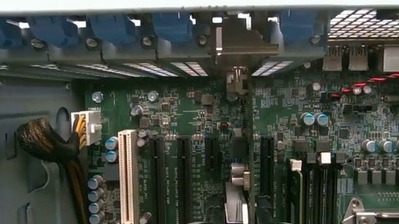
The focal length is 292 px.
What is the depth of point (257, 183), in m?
0.219
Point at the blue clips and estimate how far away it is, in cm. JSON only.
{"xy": [113, 28], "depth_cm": 9.3}
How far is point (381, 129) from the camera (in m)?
0.215
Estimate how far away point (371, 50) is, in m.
0.199
